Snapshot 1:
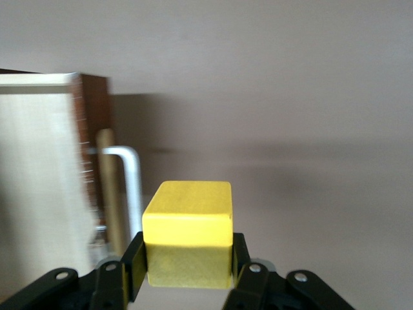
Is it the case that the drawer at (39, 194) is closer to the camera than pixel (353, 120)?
Yes.
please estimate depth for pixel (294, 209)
Approx. 433 millimetres.
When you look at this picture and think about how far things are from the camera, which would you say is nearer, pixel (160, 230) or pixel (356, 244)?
Pixel (160, 230).
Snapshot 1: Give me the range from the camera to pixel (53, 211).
Approx. 336 millimetres.
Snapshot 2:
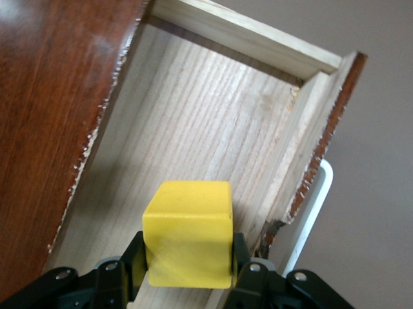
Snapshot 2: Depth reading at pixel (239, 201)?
Approx. 258 millimetres.
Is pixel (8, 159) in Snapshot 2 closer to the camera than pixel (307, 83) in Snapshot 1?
Yes.
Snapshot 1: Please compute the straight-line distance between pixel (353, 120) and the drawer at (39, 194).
Approx. 469 millimetres.
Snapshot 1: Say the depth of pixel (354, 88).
Approx. 378 millimetres.
